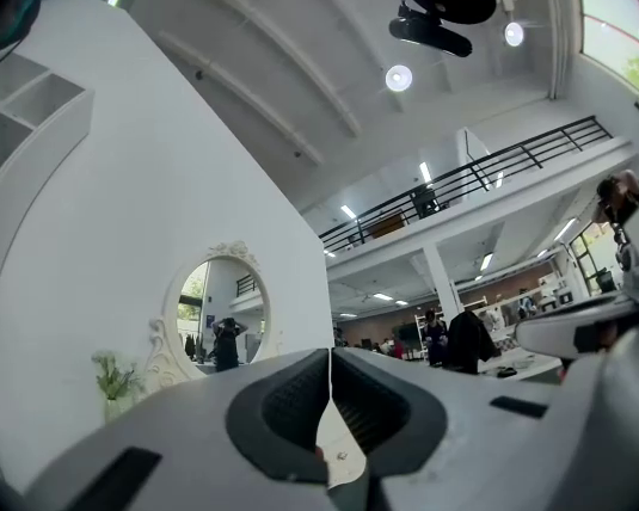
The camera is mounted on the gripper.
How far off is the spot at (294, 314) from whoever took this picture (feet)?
3.6

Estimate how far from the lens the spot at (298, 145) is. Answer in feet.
14.2

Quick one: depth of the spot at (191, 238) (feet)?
2.4

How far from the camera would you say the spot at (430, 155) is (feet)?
13.4

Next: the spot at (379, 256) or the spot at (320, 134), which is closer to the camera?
spot at (379, 256)

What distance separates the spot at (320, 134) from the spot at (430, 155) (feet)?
10.0

